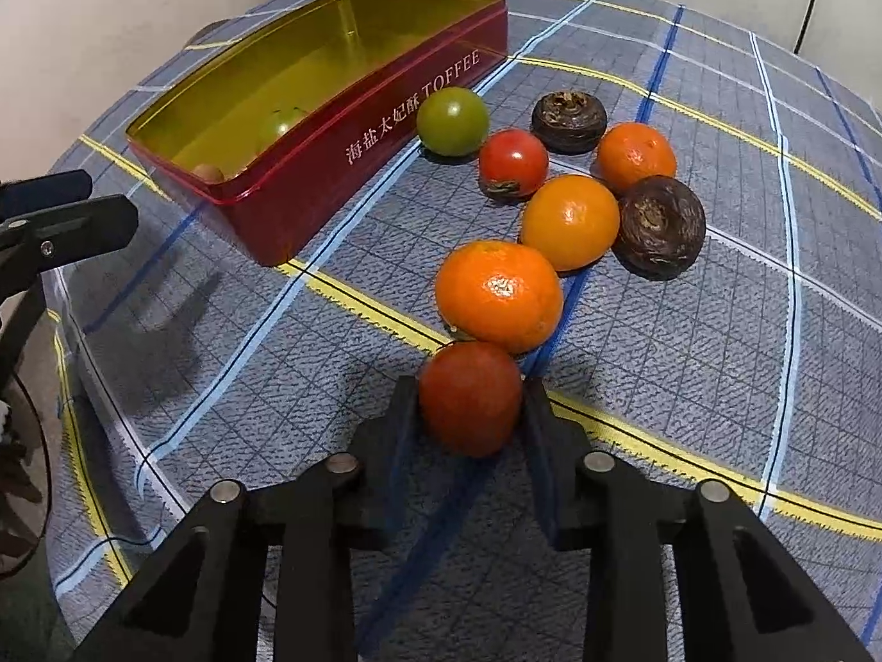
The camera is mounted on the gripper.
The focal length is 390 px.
Q: To make the green tomato at <453, 120> as far from the camera as the red tomato at <470, 415>, which way would the green tomato at <453, 120> need to move, toward the camera or away from the camera?
A: toward the camera
Q: Cropping away the upper part of the picture bit by bit, which of the red tomato at <470, 415> or the green tomato at <453, 120> is the last to remain?
A: the red tomato
